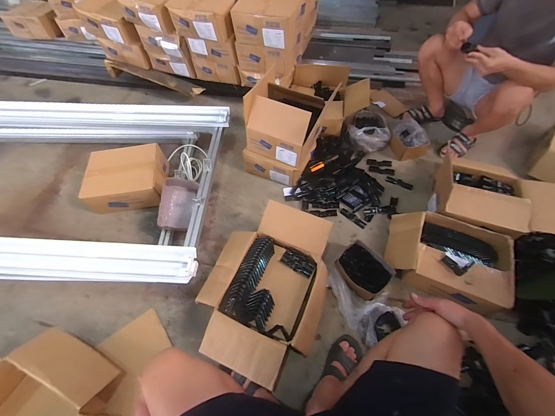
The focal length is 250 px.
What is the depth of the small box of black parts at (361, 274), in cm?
99.2
